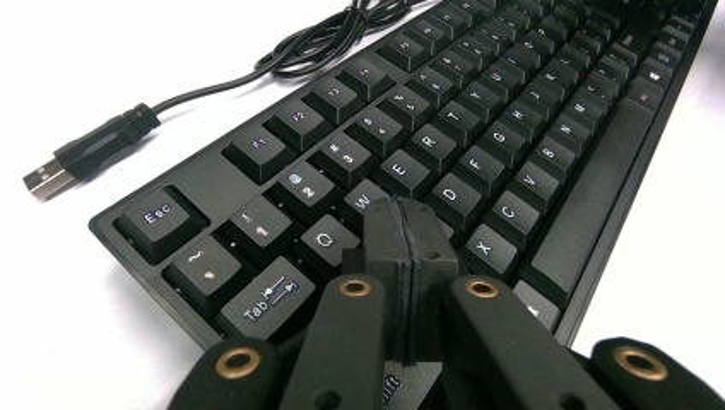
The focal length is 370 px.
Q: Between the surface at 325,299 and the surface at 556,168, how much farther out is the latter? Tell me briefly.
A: by 7.8 cm
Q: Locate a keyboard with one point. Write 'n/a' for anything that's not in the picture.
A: 477,128
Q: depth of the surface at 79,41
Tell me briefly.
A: 17.0 cm or so.
